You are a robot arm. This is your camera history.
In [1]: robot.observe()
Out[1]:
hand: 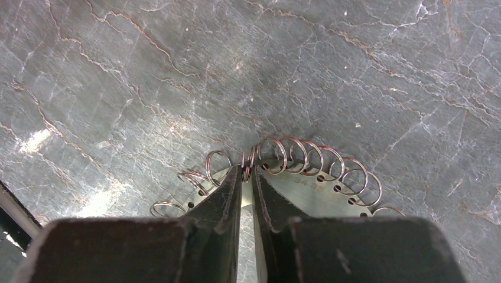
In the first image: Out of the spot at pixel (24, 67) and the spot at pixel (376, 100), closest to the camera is the spot at pixel (376, 100).
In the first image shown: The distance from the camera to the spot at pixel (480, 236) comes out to 14.7cm.
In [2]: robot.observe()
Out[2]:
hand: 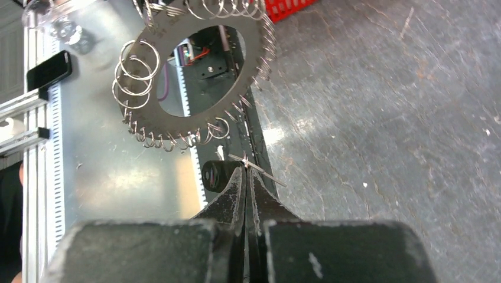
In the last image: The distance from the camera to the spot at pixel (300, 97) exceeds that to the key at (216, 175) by 32.3cm.
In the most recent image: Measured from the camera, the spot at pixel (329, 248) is 3.2cm away.
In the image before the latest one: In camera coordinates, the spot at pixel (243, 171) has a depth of 15.7cm.
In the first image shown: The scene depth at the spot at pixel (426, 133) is 14.3cm.
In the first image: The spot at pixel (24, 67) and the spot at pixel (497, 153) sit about 29.9cm from each other.
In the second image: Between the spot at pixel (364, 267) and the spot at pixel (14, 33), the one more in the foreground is the spot at pixel (364, 267).
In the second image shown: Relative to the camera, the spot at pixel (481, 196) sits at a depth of 38.7cm.
